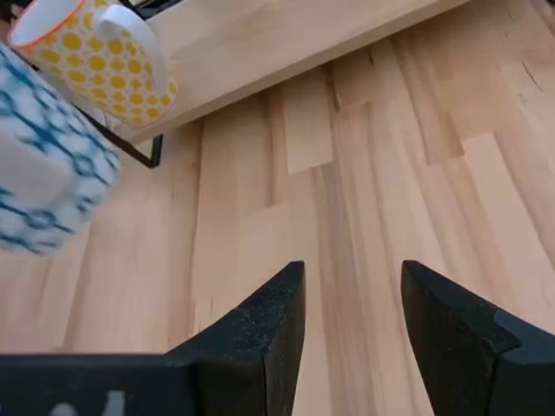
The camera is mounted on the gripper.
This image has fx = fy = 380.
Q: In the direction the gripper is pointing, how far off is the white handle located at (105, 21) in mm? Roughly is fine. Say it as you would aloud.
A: two hundred two millimetres
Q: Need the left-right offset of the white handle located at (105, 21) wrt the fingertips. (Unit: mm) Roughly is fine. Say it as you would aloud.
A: one hundred sixty-six millimetres left
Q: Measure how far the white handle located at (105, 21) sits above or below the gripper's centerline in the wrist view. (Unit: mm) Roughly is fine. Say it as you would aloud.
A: eighty-nine millimetres up
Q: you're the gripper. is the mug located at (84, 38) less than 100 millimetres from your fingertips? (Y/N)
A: N
